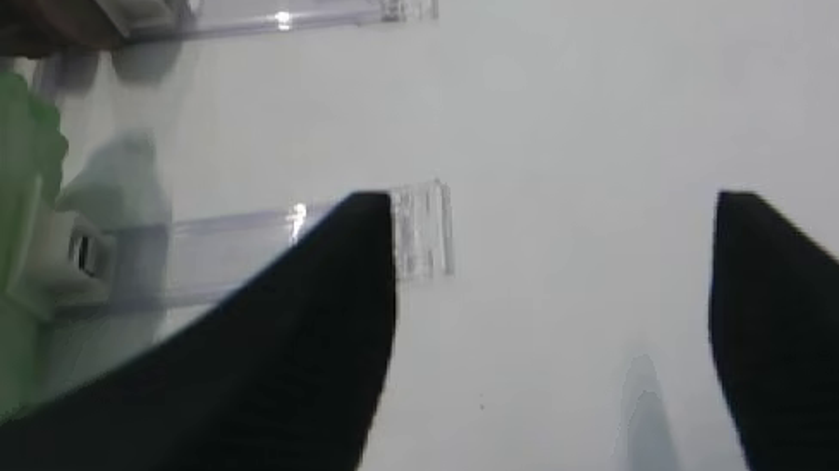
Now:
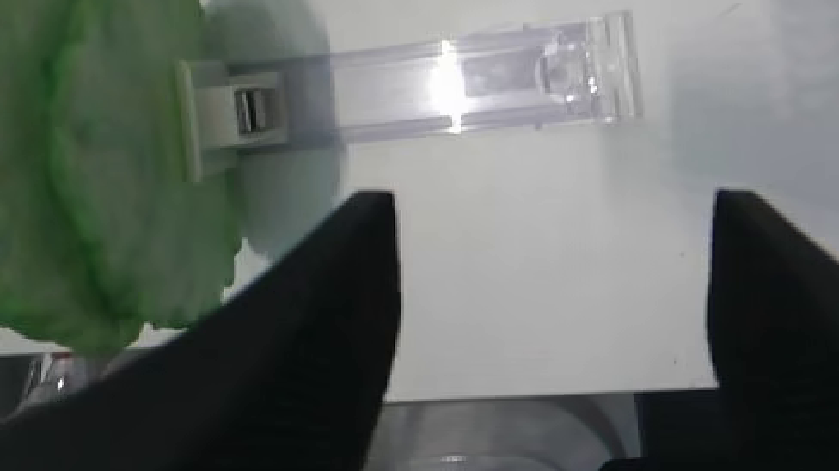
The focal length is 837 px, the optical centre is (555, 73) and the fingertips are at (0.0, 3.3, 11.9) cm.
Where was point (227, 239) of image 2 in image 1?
[21, 395]
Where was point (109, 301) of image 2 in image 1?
out of view
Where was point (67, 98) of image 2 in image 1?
out of view
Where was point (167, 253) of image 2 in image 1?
out of view
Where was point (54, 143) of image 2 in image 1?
out of view
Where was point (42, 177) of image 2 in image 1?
out of view
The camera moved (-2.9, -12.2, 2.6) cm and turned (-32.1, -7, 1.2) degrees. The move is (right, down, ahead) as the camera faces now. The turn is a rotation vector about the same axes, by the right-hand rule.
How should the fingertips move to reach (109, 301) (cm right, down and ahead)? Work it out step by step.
Match in image 1: out of view, so can't triangulate
Depth by eye ≈ 21.9 cm
Right of the camera ≈ -11.5 cm
Down from the camera ≈ 5.9 cm
Offset = (right, down, depth) - fingertips = (-11.5, 5.9, 21.9) - (0.0, 3.3, 11.9) = (-11.5, 2.6, 10.0) cm
Is that point where the fingertips would close? no
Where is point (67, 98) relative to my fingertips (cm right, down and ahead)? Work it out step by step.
Match in image 1: out of view, so can't triangulate
Depth by eye ≈ 20.7 cm
Right of the camera ≈ -11.9 cm
Down from the camera ≈ 0.6 cm
Offset = (right, down, depth) - fingertips = (-11.9, 0.6, 20.7) - (0.0, 3.3, 11.9) = (-11.9, -2.7, 8.8) cm
Is that point where the fingertips would close? no
